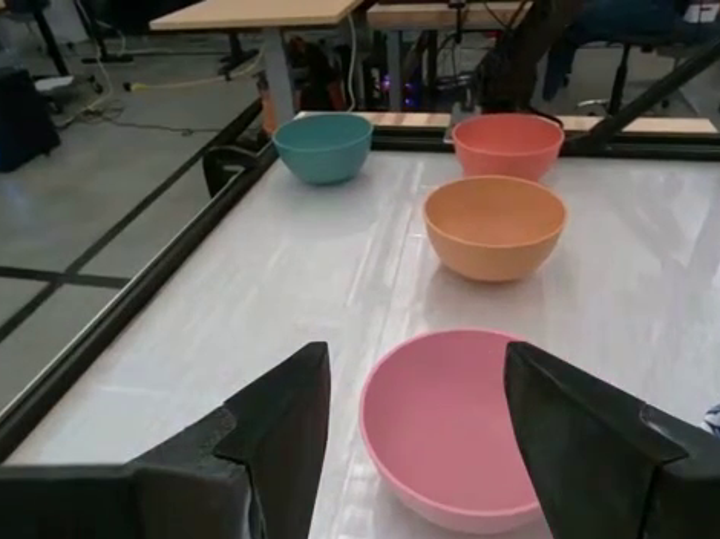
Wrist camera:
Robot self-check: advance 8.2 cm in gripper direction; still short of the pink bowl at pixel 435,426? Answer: yes
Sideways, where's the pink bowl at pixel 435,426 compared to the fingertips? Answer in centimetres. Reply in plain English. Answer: Roughly 3.6 cm to the right for the pink bowl at pixel 435,426.
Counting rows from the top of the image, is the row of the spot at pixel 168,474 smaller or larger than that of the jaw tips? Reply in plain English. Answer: The row number is larger for the spot at pixel 168,474.
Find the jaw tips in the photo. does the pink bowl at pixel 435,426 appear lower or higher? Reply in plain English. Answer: In the photo, the pink bowl at pixel 435,426 appears lower than the jaw tips.
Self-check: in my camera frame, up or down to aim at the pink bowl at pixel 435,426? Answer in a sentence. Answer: I'd say down.
